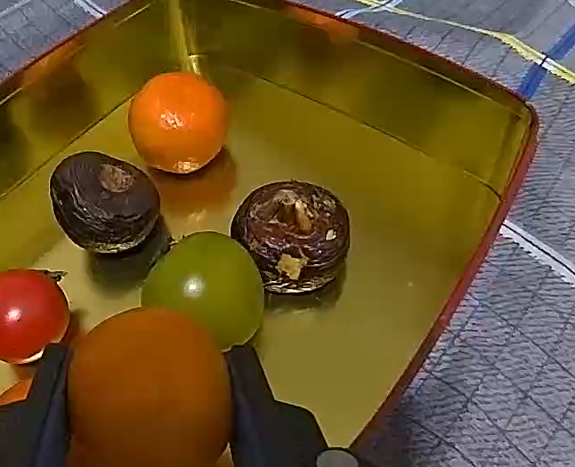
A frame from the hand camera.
camera to the point at (544, 333) distance pls
In inches, please. Round it. Answer in JSON.
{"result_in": 7}
How far is the point at (148, 58) from me, looking through this camera? In inches, please. Round it. Answer in JSON.
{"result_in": 10}
Distance from camera to the gold tin at (374, 60): does it exceed 5.5 in? Answer in JSON.
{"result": true}
distance from camera to the point at (76, 399)? In inches, please. Round it. Answer in JSON.
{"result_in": 4}
